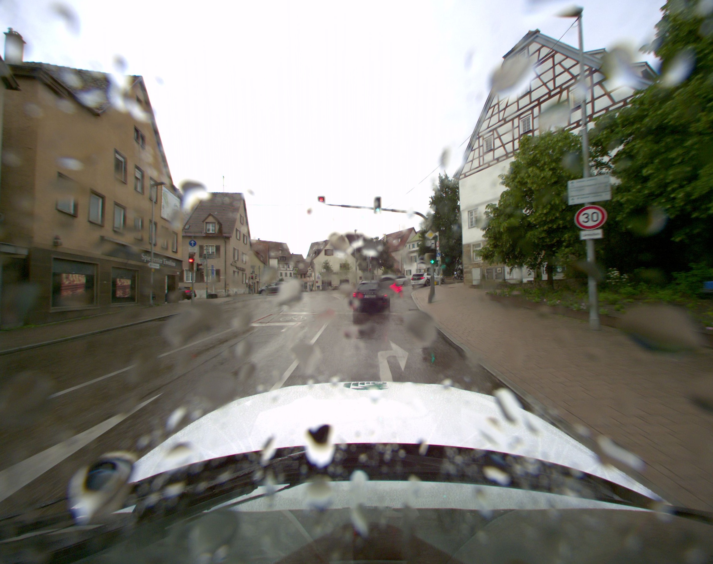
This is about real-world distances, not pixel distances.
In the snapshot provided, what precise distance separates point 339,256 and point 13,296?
1829 inches

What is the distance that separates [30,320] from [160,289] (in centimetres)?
999

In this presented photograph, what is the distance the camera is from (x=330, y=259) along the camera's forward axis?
5468cm

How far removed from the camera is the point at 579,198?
6.81 meters

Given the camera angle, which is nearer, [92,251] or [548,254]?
[548,254]

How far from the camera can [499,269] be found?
21.0 metres

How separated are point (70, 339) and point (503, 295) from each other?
16123 mm

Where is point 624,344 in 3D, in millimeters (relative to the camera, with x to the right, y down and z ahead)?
(5291, 1259, 5360)

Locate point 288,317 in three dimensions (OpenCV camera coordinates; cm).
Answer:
(-298, 150, 1090)

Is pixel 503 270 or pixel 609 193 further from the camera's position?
pixel 503 270

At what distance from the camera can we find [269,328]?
338 inches

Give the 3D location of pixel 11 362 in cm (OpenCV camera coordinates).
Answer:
(-690, 160, 526)

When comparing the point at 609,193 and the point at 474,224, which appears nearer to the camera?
the point at 609,193

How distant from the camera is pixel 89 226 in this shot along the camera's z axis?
1270cm

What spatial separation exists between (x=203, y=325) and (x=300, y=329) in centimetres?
389

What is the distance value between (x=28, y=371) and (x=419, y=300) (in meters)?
15.3

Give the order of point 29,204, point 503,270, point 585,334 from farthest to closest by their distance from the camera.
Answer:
point 503,270 → point 29,204 → point 585,334

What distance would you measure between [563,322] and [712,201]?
4036 millimetres

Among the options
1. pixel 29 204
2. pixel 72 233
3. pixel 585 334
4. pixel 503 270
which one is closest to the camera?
pixel 585 334

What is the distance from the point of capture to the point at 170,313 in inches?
504

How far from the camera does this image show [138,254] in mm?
16545

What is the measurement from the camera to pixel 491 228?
1263 centimetres

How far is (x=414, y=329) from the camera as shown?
27.8ft
